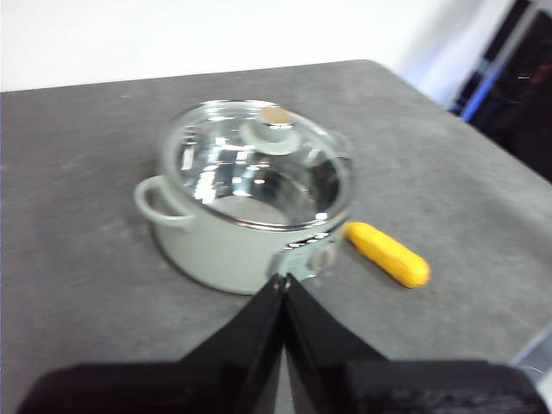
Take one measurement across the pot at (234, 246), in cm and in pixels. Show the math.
Actual span ~ 22.5 cm
Opposite edges: (197, 281), (292, 112)
Span in pixels = sqrt((292 - 197)**2 + (281 - 112)**2) = 194 px
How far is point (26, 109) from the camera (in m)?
0.651
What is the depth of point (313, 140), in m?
0.542
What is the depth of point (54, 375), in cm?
5.6
